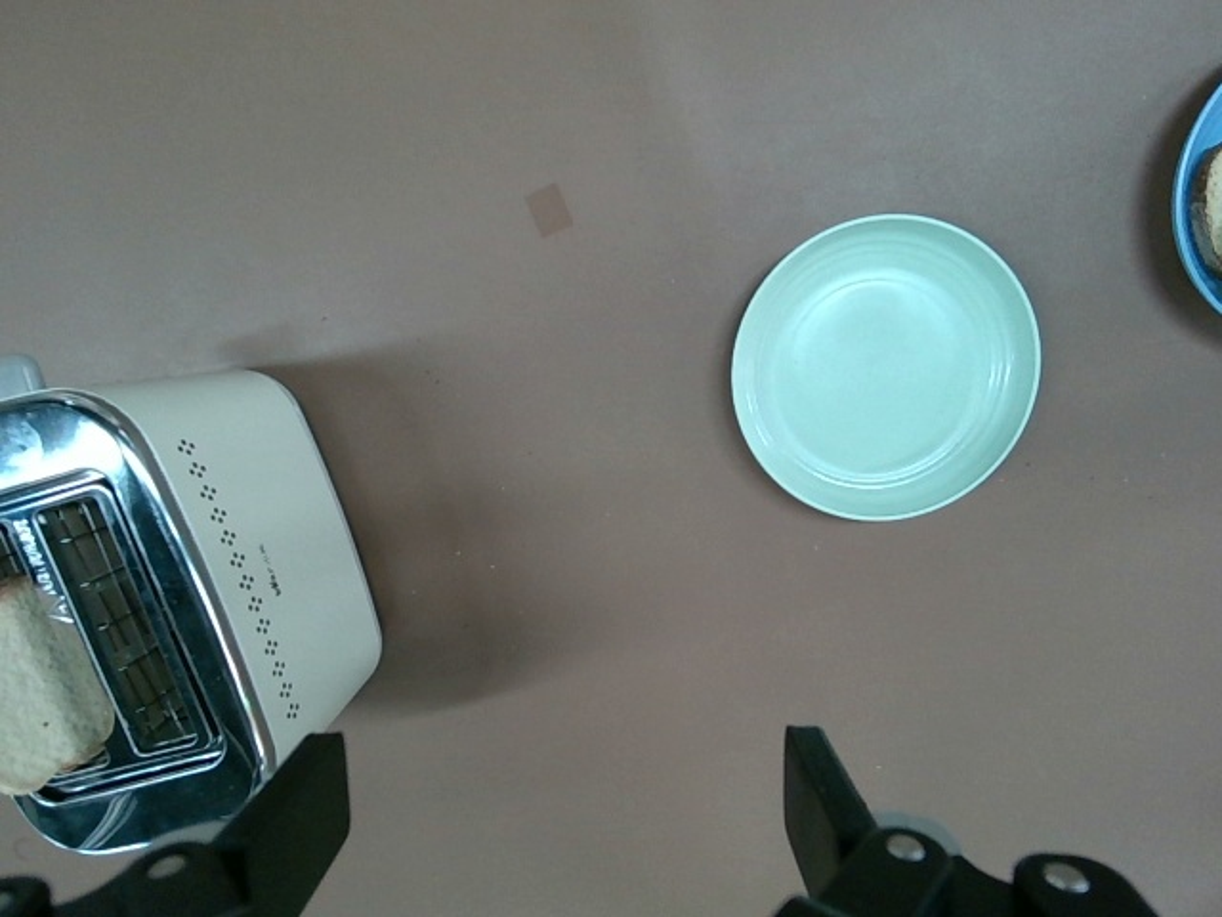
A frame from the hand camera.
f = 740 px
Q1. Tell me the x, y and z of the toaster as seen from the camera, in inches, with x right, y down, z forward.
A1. (-8.7, 0.9, 14.5)

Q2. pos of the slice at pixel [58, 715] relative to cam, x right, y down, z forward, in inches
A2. (-11.4, 5.1, 15.0)

